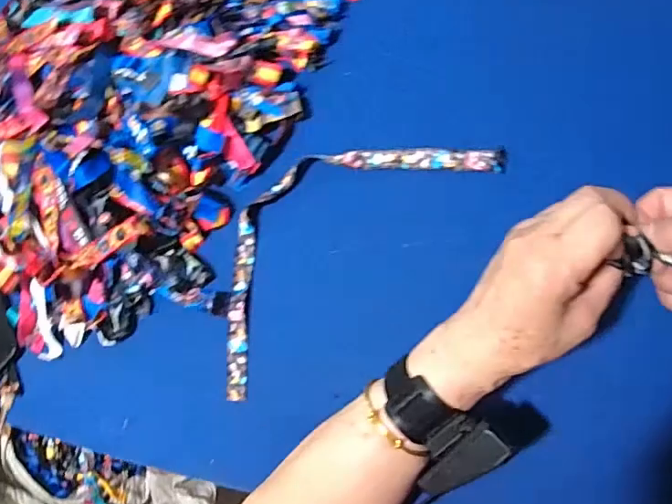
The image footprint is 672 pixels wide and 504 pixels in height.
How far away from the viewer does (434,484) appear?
0.350 metres

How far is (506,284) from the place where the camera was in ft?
1.024

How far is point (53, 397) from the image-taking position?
53.9 centimetres

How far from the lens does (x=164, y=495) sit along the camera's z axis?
41.19 inches

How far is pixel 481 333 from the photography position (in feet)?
1.064

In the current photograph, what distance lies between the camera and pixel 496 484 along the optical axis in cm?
39.9

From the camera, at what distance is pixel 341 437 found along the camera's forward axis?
0.357 metres

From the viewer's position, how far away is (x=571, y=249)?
288 mm
